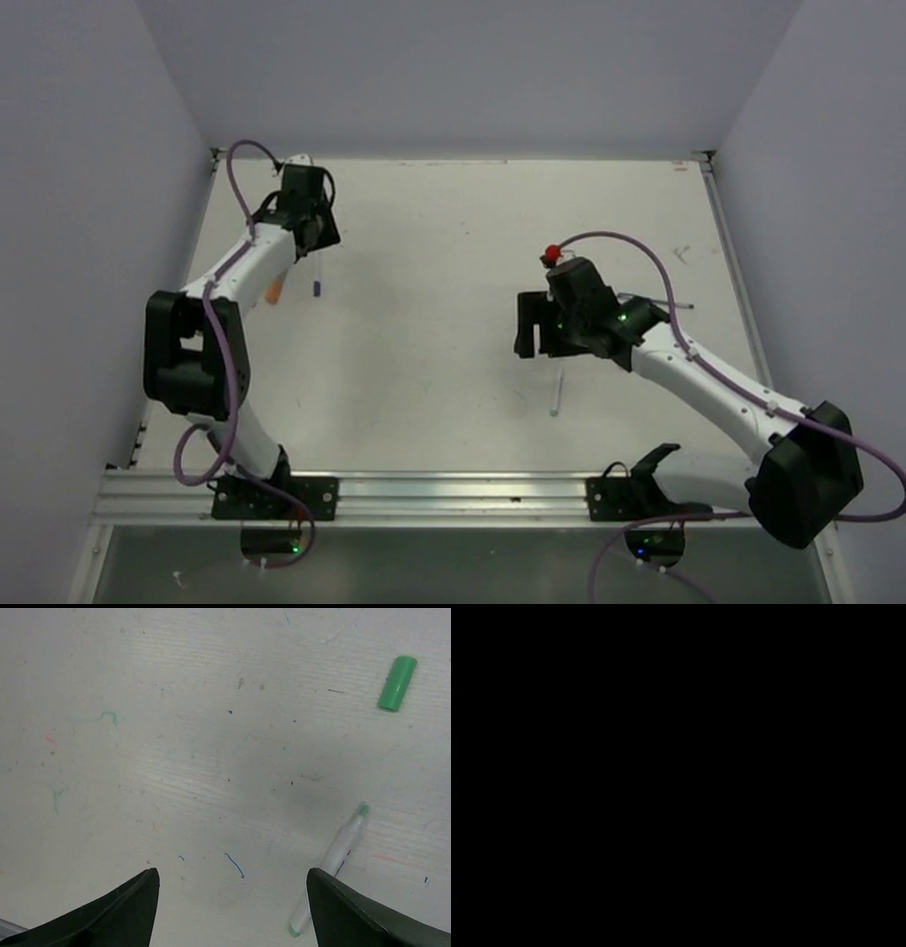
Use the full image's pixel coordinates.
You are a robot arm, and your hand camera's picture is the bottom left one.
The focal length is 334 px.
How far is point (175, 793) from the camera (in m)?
0.26
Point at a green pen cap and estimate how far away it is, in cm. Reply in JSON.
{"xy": [397, 683], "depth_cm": 19.7}
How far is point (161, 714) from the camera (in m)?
0.25
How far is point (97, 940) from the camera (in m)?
0.08
